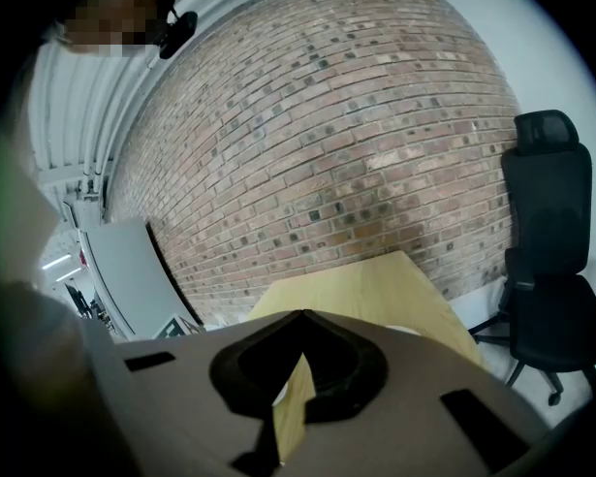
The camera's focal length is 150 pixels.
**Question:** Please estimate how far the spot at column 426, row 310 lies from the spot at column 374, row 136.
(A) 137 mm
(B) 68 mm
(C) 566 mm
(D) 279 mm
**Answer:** C

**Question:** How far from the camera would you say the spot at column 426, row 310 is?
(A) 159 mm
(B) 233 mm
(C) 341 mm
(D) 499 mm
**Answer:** B

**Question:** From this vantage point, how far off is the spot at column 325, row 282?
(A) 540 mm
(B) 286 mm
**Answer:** A

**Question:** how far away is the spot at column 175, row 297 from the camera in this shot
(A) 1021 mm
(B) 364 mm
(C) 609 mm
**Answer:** A

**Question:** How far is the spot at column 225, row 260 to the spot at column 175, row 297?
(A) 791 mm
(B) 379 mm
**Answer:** A

